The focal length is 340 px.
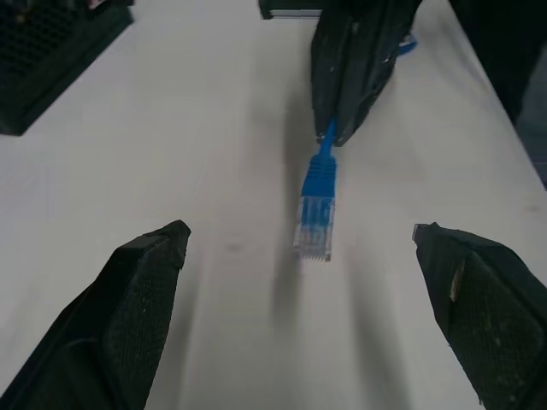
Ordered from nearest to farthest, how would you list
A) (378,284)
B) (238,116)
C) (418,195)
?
(378,284), (418,195), (238,116)

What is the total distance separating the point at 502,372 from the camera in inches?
2.53

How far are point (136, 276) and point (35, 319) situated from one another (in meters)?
0.13

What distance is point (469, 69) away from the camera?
10.04 inches

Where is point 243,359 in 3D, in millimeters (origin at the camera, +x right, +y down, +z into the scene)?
(-13, 63, 139)

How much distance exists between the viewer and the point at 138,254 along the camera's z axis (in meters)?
0.07

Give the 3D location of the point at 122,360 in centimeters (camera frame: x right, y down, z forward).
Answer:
(-2.8, 2.8, 6.2)

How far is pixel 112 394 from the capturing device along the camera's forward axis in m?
0.06

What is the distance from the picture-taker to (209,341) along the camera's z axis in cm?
14.5

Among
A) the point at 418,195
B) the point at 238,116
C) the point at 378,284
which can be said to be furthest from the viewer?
the point at 238,116

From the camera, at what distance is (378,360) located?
0.446ft

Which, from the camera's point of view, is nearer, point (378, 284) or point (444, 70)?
point (378, 284)

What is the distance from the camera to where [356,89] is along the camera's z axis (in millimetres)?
122

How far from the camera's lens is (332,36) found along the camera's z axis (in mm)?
128

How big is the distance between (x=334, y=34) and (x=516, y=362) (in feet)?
0.39

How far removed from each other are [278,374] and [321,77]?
11.8 centimetres

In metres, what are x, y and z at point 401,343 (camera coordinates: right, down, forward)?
(0.053, 0.057, 0.139)

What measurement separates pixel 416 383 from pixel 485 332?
0.07m

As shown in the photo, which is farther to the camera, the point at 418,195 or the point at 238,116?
the point at 238,116

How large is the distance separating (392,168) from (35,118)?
0.846 ft

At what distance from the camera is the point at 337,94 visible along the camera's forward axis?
0.12m

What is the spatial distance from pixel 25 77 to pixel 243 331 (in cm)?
23.5

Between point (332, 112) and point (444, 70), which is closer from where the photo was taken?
point (332, 112)
